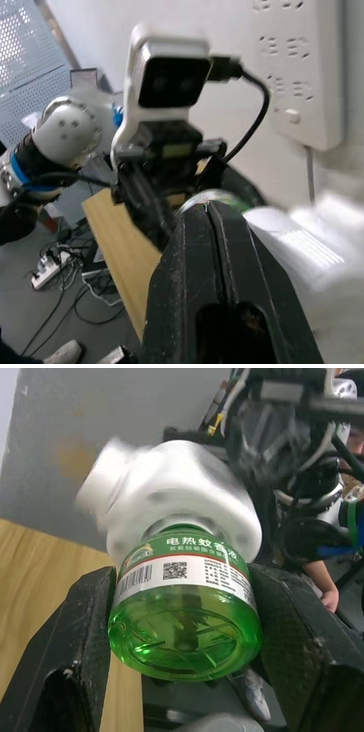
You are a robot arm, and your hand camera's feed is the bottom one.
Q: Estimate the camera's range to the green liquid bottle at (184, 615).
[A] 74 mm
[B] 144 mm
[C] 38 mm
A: [A]
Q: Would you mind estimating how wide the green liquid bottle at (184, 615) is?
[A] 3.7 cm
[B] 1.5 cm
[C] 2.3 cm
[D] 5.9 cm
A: [A]
